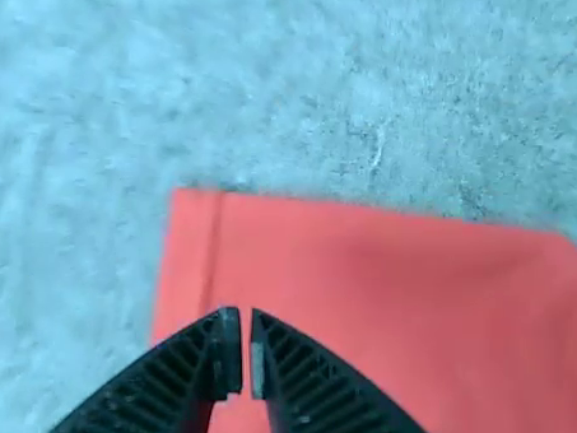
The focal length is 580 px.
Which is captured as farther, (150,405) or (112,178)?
(112,178)

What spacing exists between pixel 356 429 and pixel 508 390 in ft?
0.474

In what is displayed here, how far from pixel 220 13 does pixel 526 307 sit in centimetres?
15.6

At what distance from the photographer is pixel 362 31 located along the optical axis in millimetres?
220

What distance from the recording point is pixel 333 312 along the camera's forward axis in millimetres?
211

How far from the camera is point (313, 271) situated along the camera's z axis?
8.33 inches

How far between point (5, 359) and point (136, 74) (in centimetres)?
10.9

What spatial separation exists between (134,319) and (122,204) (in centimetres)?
4.1

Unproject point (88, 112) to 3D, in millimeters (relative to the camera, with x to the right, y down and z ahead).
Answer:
(-71, -37, 203)

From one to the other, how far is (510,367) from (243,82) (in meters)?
0.143

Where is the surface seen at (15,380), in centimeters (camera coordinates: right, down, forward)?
(-9.3, 5.6, 19.4)

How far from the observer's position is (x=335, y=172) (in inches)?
8.44

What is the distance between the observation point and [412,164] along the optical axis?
0.716 ft

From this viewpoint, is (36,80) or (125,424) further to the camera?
(36,80)

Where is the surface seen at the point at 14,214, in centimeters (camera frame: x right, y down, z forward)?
(-9.5, -0.1, 19.7)

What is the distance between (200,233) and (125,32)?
77 millimetres

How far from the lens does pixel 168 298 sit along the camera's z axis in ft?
0.666

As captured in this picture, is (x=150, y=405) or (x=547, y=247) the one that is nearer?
(x=150, y=405)

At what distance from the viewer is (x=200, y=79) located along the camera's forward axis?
21.0 cm

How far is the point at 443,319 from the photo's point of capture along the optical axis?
0.217m

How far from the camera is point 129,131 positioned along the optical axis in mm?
205
